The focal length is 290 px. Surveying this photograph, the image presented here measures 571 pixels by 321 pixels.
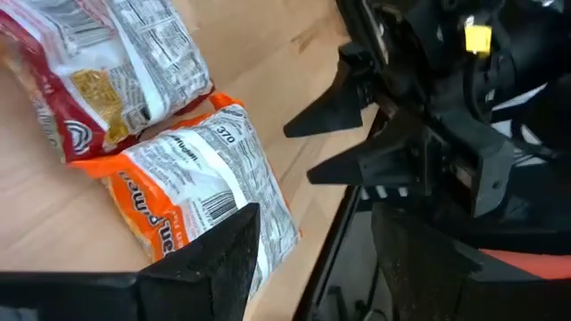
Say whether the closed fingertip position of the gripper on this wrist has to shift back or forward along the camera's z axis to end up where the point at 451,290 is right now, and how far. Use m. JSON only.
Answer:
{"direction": "back", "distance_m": 0.048}

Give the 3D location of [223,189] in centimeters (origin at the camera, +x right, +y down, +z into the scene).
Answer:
(-3.8, 1.5, 16.8)

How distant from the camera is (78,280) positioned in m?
0.035

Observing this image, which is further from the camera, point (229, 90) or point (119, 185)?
point (229, 90)

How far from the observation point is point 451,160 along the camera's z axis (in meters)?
0.169

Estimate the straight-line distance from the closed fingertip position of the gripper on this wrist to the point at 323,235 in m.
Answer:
0.215

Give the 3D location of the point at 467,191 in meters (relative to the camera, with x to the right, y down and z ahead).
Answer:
(0.102, 0.016, 0.163)

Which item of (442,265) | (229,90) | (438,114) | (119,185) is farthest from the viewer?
(229,90)

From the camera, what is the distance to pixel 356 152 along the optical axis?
7.55 inches

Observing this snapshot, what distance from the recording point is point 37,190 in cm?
13.3

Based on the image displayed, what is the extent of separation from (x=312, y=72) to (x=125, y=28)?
24.6cm

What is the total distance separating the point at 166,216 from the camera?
0.152 meters

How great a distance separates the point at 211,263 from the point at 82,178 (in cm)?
12.5

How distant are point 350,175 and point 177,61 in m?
0.131

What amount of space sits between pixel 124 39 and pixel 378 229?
5.92 inches

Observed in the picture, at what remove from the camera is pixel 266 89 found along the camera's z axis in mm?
280

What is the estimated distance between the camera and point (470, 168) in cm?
15.5

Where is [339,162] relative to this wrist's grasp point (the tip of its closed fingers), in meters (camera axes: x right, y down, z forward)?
(0.024, -0.020, 0.083)

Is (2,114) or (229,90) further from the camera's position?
(229,90)

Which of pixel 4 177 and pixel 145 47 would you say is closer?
pixel 4 177

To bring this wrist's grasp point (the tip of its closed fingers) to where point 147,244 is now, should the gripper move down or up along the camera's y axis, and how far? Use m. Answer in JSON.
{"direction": "down", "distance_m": 0.027}

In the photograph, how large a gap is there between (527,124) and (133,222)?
0.264m

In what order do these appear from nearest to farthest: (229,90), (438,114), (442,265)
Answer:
(442,265) → (438,114) → (229,90)

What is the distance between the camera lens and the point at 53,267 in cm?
13.2

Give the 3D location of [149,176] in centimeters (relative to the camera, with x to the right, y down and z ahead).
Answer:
(-6.9, 0.7, 14.3)

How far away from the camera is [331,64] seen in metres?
0.409
